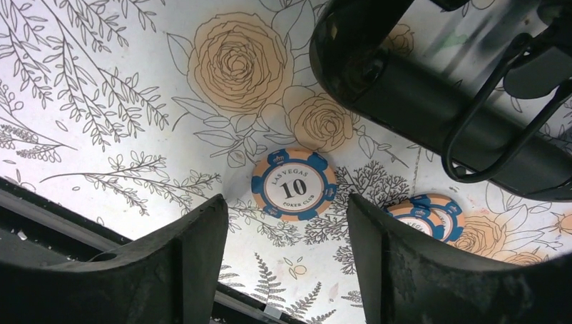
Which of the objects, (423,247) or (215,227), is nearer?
(423,247)

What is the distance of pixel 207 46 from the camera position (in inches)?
4.59

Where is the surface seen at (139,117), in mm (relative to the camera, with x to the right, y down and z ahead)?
(-62, -19, 132)

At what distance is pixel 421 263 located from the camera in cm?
6.6

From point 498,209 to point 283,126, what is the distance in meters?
0.116

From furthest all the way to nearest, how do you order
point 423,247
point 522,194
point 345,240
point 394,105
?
1. point 345,240
2. point 522,194
3. point 394,105
4. point 423,247

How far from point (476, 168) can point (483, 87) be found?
0.034 meters

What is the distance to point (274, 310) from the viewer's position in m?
0.206

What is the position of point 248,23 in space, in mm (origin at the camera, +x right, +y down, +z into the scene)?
(-14, -51, 112)

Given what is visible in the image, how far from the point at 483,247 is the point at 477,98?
0.104 metres

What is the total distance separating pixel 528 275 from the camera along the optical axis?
39mm

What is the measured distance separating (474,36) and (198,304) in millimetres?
135

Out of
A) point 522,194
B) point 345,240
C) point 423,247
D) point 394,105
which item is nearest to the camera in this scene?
point 423,247

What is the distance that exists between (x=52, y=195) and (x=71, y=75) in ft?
0.219

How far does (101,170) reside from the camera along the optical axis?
5.73 inches

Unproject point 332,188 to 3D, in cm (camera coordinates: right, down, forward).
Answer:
(2.2, 1.2, 14.5)

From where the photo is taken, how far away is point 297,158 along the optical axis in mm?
138

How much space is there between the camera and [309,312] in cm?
19.6

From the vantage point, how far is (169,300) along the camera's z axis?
0.076m

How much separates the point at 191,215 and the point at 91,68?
2.81 inches

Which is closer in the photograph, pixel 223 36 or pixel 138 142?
pixel 223 36

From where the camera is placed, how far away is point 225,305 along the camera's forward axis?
0.203 metres

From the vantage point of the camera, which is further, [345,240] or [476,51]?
[345,240]
